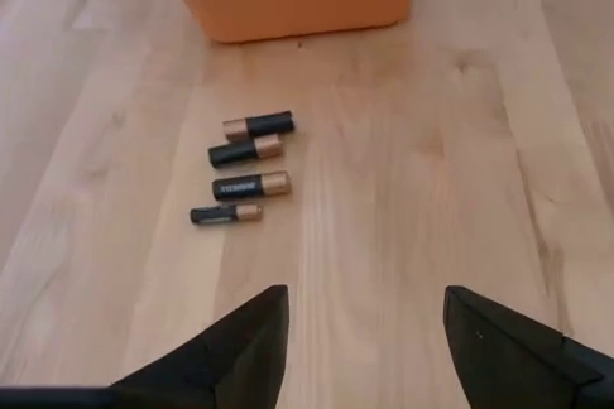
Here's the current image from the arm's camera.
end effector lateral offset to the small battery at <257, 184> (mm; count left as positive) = 64
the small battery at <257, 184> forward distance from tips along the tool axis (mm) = 165
